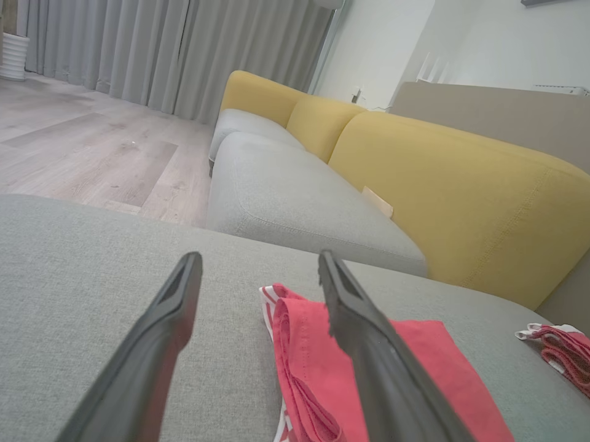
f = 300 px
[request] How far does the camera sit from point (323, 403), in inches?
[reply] 8.1 inches
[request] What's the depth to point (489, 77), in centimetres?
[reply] 164.6 centimetres
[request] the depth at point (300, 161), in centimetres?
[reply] 130.2 centimetres
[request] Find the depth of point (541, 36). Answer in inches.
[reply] 56.2 inches
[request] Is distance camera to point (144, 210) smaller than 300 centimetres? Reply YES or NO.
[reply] YES
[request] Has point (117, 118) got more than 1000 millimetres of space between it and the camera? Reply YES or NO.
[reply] YES
